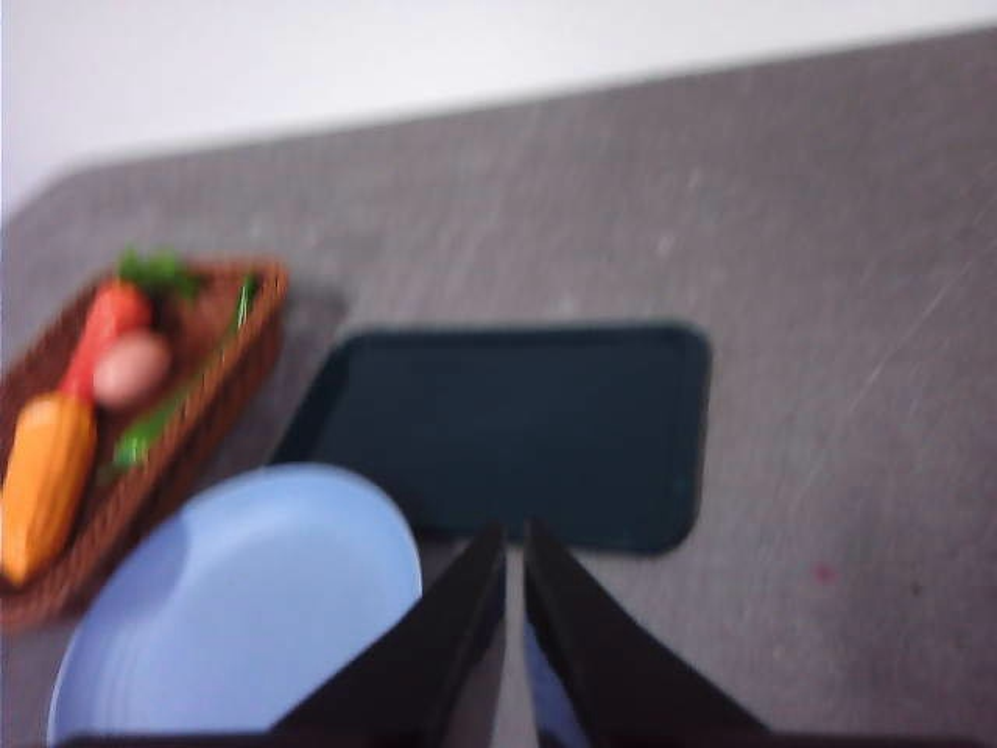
Operator: Must the jaws be moved left so they line up with the plate located at <236, 599>? Yes or no?
Robot: Yes.
Operator: Suppose you drive the end effector forward by 0.4 meters. Would you still come up short of the plate located at <236, 599>? Yes or no?
Robot: No.
